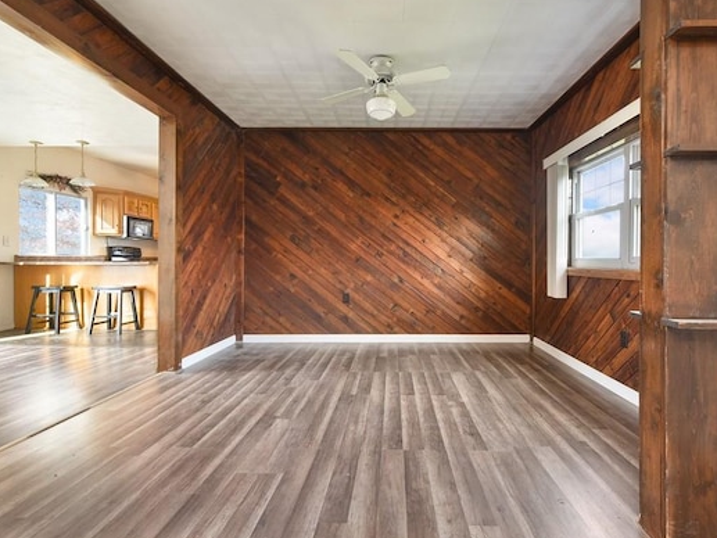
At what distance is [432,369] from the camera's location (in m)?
3.77

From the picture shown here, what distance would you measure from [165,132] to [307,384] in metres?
2.66

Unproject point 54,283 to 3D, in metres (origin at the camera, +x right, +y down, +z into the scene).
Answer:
(-4.37, 0.22, 6.18)

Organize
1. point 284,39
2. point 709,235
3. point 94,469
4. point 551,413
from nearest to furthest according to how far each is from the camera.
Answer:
point 709,235 → point 94,469 → point 551,413 → point 284,39

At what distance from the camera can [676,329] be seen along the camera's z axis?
129cm

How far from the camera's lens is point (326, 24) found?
113 inches

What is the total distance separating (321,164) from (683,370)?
4483mm

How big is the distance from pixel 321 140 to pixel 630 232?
143 inches

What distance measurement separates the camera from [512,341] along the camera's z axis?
487cm

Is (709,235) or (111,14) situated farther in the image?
(111,14)

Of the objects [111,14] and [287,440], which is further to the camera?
[111,14]

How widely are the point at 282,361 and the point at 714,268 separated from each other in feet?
12.1

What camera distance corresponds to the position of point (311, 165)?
515 cm

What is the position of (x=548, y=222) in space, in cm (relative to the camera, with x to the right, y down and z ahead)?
(209, -50, 420)

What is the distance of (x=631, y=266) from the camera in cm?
299

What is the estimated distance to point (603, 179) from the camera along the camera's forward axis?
349 cm

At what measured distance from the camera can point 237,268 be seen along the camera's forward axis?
522cm

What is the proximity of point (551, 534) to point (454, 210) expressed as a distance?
13.1ft

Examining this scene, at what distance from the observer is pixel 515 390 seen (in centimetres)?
307

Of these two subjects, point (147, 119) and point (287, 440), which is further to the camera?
point (147, 119)

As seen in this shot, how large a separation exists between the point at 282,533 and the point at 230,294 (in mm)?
3865

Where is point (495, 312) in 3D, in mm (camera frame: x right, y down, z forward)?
(1756, 558, 4913)

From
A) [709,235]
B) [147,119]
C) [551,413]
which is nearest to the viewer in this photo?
[709,235]
